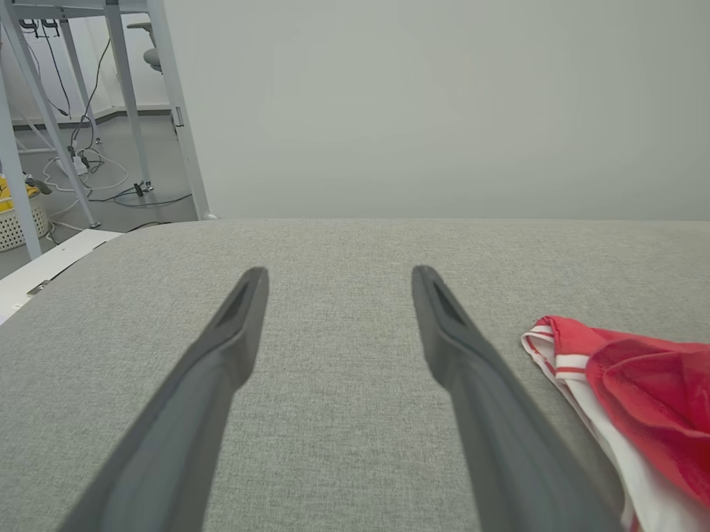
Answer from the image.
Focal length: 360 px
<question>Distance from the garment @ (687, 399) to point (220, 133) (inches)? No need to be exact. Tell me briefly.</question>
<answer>Somewhere around 27 inches.</answer>
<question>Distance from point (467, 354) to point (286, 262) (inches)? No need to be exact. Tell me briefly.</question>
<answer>Somewhere around 12 inches.</answer>
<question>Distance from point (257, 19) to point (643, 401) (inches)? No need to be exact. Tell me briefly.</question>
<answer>Somewhere around 25 inches.</answer>
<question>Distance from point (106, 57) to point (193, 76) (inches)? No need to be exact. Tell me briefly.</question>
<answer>Somewhere around 97 inches.</answer>
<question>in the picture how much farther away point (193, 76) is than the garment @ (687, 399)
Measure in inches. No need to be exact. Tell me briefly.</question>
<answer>15 inches behind.</answer>
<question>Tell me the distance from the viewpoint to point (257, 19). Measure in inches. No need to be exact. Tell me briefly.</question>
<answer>Maybe 21 inches.</answer>
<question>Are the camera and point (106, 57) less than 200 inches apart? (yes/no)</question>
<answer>yes</answer>
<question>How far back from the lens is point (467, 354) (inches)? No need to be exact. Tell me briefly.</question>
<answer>3 inches or so.</answer>
